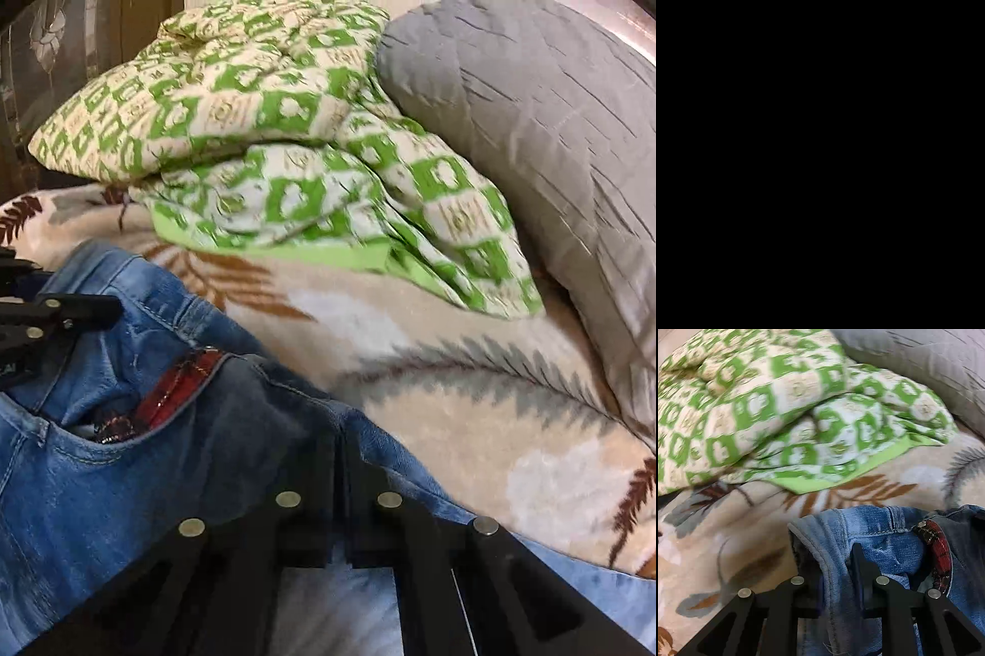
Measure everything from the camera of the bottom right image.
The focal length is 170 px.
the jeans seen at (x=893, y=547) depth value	4.9 inches
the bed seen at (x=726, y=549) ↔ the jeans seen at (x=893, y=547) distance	6.4 inches
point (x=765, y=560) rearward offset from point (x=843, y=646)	3.1 inches
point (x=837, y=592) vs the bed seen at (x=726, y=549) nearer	point (x=837, y=592)
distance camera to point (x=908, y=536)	5.1 inches
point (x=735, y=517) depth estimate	6.7 inches
